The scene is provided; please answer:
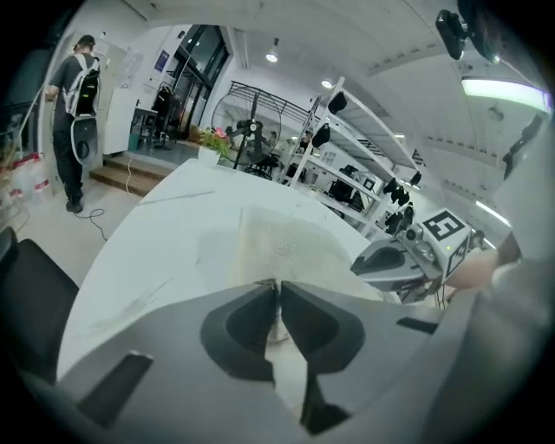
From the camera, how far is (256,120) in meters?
1.115

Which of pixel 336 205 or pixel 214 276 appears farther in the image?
pixel 336 205

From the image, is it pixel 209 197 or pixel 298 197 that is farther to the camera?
pixel 298 197

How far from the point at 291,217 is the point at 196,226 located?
241 mm

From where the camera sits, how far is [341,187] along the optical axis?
9.020 ft

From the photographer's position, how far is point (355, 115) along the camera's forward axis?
131.3cm

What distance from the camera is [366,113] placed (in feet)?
3.603

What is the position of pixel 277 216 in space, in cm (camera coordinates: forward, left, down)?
(32.2, 0.0, -0.6)

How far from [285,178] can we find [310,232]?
5.627 feet

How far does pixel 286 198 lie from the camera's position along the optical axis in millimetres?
515

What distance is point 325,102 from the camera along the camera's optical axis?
1.381 meters

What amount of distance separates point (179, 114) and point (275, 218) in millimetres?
4844

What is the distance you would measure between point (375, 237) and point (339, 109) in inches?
61.46

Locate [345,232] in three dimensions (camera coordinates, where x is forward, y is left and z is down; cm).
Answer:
(44.2, -24.8, 5.1)

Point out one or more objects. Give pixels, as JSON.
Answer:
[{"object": "backpack", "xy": [75, 104]}, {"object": "cloth", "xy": [285, 246]}]

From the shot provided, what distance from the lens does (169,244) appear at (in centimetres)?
12.7

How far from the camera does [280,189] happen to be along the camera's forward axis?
608 millimetres

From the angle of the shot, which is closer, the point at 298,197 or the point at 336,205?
the point at 298,197
